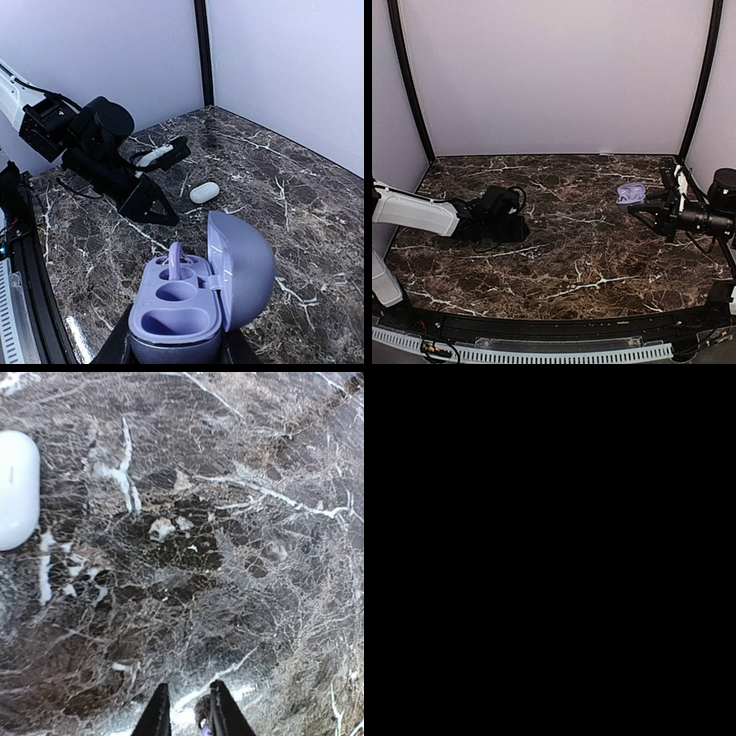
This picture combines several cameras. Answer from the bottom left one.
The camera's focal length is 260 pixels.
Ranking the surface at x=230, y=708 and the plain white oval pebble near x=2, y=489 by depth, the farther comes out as the plain white oval pebble near x=2, y=489.
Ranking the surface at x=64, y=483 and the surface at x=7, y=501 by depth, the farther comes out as the surface at x=64, y=483.
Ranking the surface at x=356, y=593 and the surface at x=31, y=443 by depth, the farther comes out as the surface at x=356, y=593.
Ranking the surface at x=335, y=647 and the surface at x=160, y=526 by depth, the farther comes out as the surface at x=335, y=647.
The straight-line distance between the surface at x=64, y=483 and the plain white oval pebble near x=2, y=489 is 39mm.
